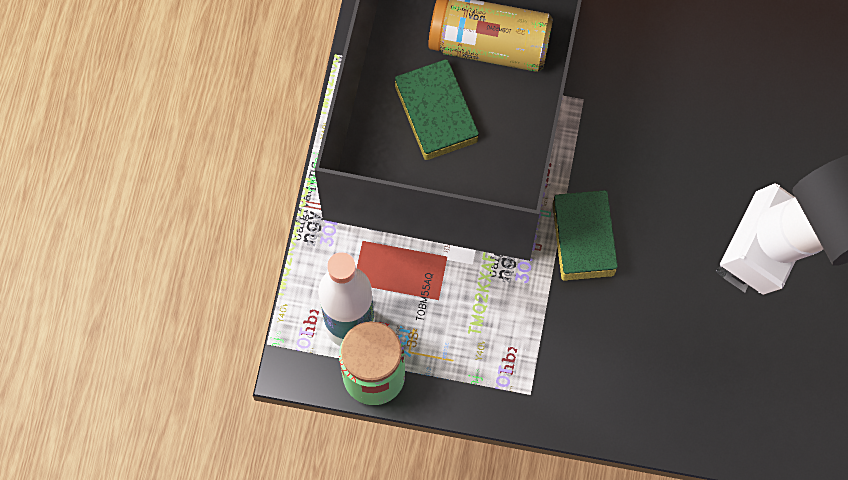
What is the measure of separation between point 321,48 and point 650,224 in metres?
1.177

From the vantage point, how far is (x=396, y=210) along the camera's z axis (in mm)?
1956

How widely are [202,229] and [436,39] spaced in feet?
3.316

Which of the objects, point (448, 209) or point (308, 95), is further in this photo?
point (308, 95)

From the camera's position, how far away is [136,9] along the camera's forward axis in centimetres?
309.8

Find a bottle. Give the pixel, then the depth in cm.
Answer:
(344, 297), 183.5 cm

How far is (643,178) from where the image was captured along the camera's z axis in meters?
2.065

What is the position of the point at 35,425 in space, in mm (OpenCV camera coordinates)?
(-666, 318, 2843)

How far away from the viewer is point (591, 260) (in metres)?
1.994

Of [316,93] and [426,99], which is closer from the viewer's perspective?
[426,99]

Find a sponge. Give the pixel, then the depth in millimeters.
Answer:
[584,235], 2004 millimeters

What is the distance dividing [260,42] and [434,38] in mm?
1067

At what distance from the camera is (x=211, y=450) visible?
283.0 centimetres

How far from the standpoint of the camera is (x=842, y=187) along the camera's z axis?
5.017 ft

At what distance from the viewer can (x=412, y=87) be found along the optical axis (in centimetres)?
207.0

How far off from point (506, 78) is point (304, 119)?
0.977 metres

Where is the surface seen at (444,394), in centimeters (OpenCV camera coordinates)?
(2.4, 18.4, 197.6)

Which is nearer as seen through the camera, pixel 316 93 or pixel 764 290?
pixel 764 290

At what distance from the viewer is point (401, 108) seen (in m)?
2.091
